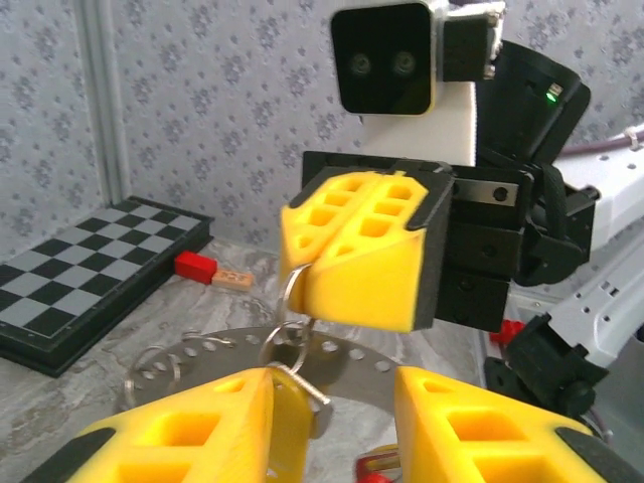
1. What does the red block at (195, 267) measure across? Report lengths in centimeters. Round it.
Probably around 4 cm.
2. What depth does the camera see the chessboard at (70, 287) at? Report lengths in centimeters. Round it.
52 cm from the camera.
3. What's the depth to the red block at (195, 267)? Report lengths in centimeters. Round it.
The camera is 62 cm from the red block at (195, 267).
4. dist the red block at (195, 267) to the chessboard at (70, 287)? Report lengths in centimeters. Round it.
About 17 cm, straight-line.
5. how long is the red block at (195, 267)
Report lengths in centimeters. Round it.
It's about 7 cm long.
